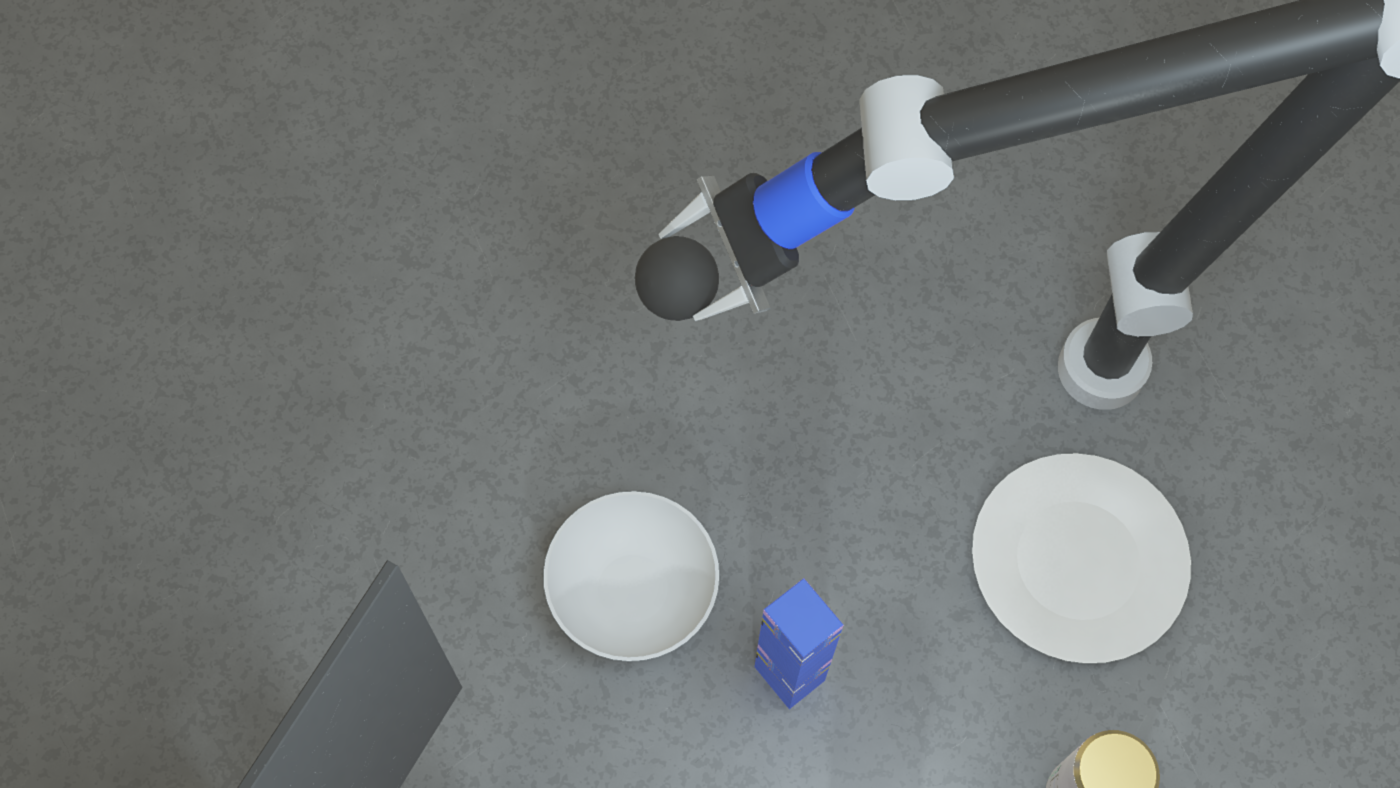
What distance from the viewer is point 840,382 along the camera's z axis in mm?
1587

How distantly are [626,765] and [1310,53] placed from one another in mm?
776

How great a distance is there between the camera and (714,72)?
1710 mm

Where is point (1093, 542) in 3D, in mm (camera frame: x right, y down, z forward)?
(344, 130, 1527)

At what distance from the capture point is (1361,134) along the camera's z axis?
169.0 centimetres

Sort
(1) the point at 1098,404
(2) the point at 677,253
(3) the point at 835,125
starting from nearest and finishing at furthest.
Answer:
1. (2) the point at 677,253
2. (1) the point at 1098,404
3. (3) the point at 835,125

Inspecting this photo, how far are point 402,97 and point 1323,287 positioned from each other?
0.89 m

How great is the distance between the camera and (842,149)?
123.6cm

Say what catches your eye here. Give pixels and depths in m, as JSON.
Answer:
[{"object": "box", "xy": [797, 643], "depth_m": 1.304}, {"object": "ball", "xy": [676, 278], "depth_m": 1.343}]

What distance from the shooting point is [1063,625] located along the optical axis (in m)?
1.50

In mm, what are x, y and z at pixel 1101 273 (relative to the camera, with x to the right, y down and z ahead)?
(375, -113, 1631)

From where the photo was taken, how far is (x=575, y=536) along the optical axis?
1.50 metres

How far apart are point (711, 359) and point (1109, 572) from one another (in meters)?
0.40

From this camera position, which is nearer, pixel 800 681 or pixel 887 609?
pixel 800 681

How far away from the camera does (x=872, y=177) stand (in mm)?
1207

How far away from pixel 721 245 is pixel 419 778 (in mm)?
557

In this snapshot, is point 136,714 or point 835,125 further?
point 835,125

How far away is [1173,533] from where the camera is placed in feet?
4.99
